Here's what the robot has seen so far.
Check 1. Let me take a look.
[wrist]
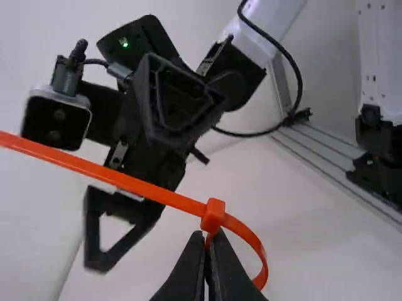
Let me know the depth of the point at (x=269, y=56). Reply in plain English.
Depth: 26.7 centimeters.
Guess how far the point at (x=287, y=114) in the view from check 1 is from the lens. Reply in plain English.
Roughly 87.8 centimeters.
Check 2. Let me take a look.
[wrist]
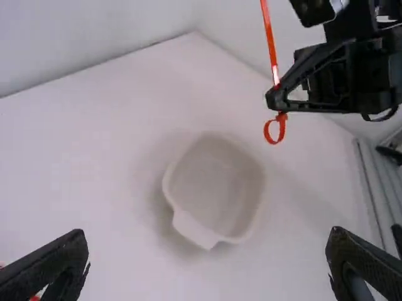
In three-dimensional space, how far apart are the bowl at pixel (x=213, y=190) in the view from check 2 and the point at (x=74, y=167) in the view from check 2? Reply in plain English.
Straight line: 20.3 centimeters.
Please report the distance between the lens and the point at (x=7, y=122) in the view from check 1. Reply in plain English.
Close to 64.3 centimeters.
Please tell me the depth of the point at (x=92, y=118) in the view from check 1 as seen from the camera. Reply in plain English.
About 20.8 centimeters from the camera.
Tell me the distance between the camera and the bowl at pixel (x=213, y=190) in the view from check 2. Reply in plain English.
39.3 centimeters.
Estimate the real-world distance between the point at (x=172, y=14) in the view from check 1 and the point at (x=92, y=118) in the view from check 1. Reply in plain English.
About 68.4 centimeters, straight-line.
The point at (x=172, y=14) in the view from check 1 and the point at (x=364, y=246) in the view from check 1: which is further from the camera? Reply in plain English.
Probably the point at (x=172, y=14) in the view from check 1.
